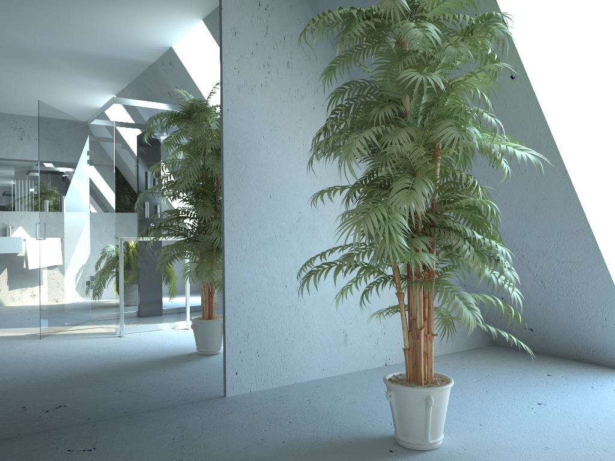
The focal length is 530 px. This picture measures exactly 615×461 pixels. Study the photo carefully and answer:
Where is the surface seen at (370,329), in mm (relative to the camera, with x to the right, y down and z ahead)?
(406, 633, 3410)

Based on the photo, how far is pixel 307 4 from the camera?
3175mm

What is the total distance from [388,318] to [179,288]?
1440 mm

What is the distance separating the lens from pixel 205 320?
2.80 meters

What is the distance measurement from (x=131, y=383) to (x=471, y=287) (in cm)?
240

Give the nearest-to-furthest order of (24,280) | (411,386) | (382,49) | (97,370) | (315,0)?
(382,49)
(411,386)
(24,280)
(97,370)
(315,0)

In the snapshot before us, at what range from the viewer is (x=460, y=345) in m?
3.89

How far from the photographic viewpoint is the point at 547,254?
10.3 feet

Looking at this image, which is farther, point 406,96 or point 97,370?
point 97,370

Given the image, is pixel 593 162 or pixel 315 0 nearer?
pixel 593 162

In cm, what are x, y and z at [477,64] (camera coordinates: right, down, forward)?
(85, -83, 266)

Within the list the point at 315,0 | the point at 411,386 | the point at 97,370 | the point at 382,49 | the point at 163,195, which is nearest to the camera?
the point at 382,49

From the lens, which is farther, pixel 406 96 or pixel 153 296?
pixel 153 296

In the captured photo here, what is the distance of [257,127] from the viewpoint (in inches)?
117

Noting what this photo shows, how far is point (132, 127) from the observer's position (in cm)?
260

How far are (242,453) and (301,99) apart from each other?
1.97 metres

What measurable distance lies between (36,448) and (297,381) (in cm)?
139

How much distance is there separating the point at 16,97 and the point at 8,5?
0.40 meters

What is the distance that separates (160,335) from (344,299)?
45.5 inches

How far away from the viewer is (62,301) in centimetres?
241

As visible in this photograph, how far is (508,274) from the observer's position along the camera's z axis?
1958mm

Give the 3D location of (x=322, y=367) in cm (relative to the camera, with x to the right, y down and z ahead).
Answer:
(9, 82, 320)

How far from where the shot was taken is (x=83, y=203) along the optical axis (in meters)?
2.47
